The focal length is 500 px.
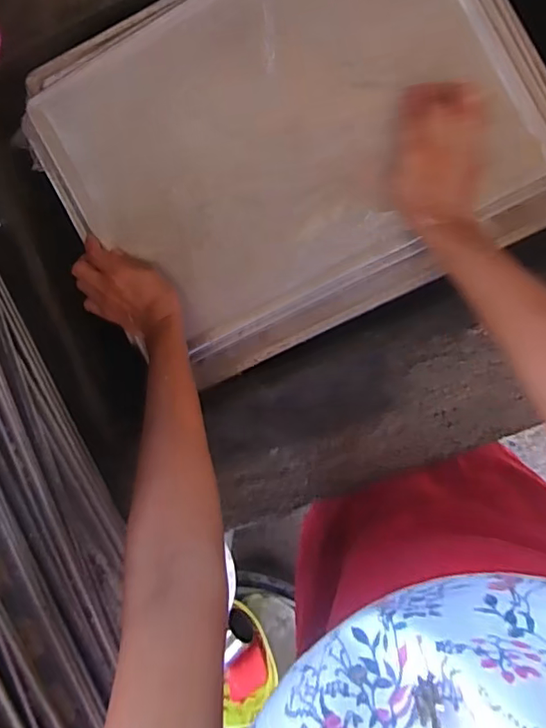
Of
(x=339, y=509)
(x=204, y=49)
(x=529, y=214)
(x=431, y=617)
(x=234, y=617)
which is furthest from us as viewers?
(x=234, y=617)

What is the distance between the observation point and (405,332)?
525 millimetres

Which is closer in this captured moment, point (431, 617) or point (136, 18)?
point (431, 617)

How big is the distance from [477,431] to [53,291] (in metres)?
0.456

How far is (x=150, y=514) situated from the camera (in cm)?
40.5

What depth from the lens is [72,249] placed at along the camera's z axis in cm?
53.2

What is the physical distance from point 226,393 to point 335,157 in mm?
270

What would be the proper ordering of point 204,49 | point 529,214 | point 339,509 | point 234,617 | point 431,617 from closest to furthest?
point 431,617, point 204,49, point 529,214, point 339,509, point 234,617

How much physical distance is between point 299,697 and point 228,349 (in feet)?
1.043

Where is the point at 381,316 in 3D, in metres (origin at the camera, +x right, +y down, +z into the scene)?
(0.105, -0.055, 0.526)

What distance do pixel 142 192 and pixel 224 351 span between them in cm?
19.4

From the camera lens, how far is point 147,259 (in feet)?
1.702

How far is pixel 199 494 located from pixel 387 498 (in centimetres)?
34.2

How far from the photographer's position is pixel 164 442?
0.441 metres

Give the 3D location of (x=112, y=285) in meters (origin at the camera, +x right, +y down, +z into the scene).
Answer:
(-0.166, -0.083, 0.495)

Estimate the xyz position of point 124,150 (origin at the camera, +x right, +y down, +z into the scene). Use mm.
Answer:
(-159, -229, 484)

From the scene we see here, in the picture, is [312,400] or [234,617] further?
[234,617]

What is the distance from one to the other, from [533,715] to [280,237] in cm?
39.3

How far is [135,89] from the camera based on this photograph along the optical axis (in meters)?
0.460

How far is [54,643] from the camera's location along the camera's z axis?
0.436m

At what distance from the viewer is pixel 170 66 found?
452 mm

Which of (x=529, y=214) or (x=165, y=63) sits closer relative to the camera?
(x=165, y=63)

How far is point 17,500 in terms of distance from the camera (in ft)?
1.411
